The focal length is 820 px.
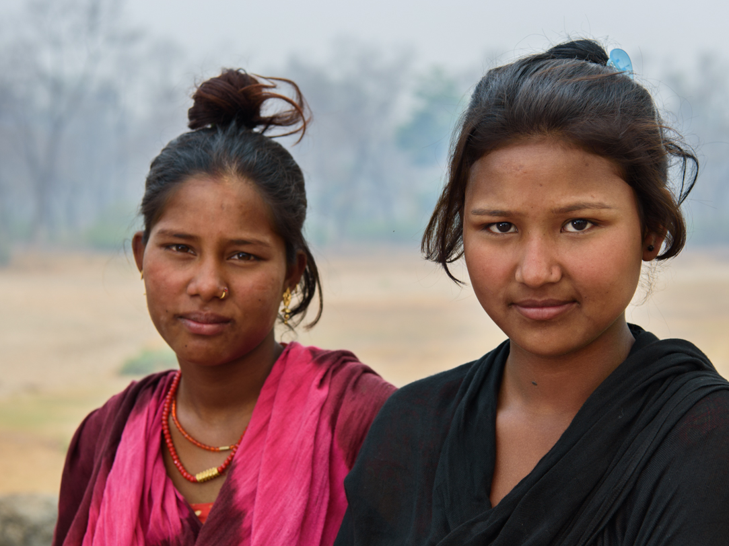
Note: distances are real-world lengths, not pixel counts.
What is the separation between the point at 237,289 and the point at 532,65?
3.11 feet

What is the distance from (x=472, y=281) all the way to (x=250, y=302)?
0.75 metres

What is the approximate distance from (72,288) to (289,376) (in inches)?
682

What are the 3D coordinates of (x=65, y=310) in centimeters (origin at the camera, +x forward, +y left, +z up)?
(1650, 587, -75)

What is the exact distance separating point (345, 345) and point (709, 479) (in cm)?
1253

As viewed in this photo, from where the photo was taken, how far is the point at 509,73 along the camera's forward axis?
5.66ft

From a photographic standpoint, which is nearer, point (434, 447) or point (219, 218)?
point (434, 447)

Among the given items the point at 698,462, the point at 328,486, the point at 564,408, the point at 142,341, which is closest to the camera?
the point at 698,462

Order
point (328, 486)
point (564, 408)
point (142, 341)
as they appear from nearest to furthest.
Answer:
point (564, 408) < point (328, 486) < point (142, 341)

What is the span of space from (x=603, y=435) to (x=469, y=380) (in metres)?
0.42

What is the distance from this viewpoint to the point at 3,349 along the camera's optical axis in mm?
13990

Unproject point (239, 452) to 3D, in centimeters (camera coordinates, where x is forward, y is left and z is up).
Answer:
(222, 33, -48)

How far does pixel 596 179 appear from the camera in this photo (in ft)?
5.04

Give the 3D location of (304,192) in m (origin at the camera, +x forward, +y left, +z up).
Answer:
(2.48, 0.18, 0.24)

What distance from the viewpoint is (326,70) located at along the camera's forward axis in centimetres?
2692

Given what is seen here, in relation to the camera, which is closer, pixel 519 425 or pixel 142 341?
pixel 519 425

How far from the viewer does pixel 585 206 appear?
151 cm

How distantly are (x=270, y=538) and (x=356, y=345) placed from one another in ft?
38.7

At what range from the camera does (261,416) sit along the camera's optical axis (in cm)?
227

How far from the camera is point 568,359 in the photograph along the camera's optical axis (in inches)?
66.9

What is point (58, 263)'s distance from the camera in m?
21.4

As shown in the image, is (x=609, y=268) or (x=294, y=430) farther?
(x=294, y=430)

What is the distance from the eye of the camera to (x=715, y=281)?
2050cm
